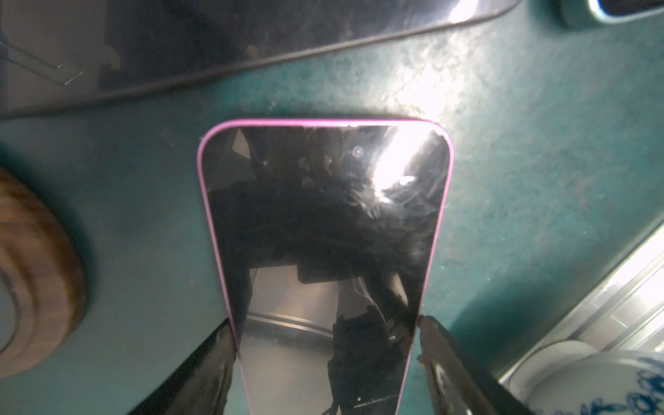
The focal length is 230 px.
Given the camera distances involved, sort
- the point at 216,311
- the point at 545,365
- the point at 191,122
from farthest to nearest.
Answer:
the point at 545,365
the point at 216,311
the point at 191,122

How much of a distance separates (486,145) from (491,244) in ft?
0.130

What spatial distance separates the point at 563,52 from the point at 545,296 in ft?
0.323

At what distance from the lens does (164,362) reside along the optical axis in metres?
0.100

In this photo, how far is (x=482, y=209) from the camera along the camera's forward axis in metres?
0.088

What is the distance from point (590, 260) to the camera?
0.341ft

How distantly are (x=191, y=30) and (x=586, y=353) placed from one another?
7.99 inches

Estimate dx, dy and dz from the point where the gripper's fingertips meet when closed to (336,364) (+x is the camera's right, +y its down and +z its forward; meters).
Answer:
(0.004, 0.013, 0.004)

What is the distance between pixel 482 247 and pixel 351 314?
0.193 ft

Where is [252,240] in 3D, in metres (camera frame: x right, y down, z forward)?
(-0.024, 0.011, 0.072)

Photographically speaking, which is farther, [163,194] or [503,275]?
[503,275]

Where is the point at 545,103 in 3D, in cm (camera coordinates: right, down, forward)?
(7.1, -3.0, 7.6)

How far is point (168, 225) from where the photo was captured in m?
0.078

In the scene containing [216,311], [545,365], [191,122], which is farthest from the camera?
[545,365]

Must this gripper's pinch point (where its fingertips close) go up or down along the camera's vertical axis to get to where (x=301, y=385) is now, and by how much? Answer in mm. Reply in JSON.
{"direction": "down", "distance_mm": 24}

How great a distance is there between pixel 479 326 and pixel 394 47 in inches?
4.76

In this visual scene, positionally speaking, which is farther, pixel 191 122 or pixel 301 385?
pixel 301 385

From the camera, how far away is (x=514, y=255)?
0.098m

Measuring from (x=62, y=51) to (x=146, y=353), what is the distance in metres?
0.102

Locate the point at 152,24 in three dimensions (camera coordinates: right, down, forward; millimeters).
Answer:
(-40, -37, 52)

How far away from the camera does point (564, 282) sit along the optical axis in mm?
108

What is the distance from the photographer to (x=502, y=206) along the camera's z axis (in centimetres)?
8.9

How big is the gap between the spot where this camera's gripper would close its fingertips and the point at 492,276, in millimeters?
75

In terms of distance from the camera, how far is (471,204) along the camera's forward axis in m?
0.087

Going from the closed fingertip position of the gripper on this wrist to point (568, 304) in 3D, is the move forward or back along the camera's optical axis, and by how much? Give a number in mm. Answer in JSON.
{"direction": "forward", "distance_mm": 20}

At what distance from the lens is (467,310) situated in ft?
0.353

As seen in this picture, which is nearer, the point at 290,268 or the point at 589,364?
the point at 290,268
